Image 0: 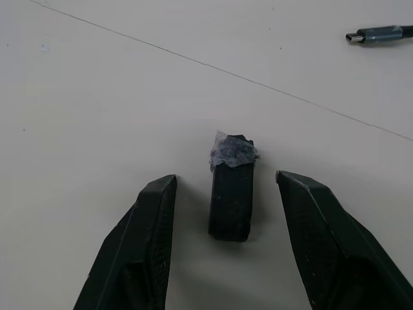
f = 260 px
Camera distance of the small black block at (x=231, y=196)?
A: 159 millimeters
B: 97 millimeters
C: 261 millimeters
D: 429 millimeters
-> B
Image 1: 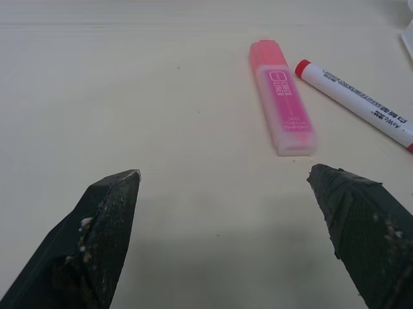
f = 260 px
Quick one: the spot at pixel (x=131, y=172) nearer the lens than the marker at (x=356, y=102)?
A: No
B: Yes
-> B
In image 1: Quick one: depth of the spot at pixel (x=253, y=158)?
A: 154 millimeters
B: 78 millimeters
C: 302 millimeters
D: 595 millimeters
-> A
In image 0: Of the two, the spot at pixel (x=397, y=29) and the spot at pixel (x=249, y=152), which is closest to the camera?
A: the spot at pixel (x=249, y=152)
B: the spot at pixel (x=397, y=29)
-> A
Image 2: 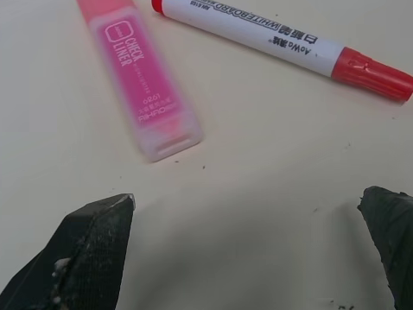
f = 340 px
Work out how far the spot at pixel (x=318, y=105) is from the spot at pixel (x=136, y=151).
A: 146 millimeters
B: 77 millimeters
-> B
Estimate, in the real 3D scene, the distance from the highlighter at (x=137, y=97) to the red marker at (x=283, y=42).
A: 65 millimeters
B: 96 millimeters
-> A
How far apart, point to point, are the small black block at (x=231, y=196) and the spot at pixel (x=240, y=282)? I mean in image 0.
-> 32 millimeters.
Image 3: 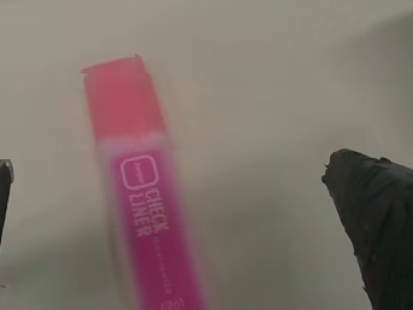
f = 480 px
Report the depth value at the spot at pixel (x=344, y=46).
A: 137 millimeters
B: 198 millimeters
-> B
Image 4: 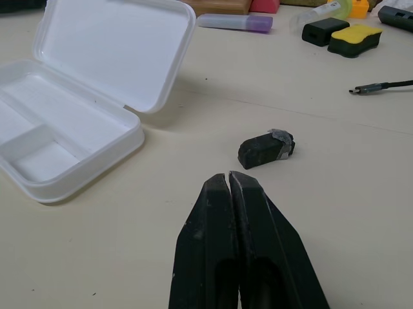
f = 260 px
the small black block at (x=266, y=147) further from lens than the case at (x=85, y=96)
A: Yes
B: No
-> B
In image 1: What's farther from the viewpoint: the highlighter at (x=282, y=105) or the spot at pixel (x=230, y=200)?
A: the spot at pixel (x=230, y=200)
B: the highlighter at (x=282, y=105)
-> B
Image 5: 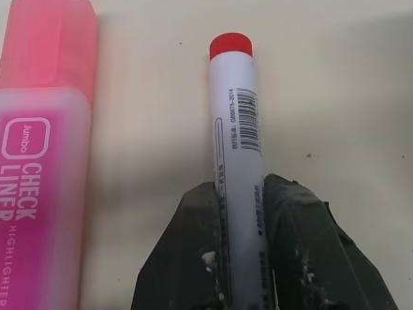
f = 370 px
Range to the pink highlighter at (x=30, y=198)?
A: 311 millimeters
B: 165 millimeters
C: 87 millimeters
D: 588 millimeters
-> C
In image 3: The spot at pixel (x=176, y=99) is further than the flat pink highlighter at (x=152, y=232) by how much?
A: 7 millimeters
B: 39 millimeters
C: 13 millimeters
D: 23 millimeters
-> B
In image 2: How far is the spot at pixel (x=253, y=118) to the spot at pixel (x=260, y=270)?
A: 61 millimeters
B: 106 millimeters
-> A
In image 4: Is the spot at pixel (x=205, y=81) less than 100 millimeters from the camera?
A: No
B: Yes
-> A
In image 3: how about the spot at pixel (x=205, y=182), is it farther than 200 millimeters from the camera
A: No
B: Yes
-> A
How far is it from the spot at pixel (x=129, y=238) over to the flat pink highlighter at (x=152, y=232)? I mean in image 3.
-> 7 millimeters.
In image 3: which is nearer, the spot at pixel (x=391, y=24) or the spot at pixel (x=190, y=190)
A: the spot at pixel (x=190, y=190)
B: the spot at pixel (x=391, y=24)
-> A
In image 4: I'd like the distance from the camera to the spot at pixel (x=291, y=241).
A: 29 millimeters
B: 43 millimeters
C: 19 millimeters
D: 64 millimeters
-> D
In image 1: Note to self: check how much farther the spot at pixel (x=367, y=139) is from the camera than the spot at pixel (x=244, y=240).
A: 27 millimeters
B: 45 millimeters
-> B
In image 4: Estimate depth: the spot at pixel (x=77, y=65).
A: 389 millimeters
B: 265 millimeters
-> B
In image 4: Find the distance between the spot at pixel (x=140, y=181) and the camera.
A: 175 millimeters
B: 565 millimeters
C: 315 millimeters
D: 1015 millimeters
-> A
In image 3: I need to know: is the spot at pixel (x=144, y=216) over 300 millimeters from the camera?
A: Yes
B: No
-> B
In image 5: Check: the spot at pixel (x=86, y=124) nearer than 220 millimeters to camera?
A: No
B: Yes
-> B
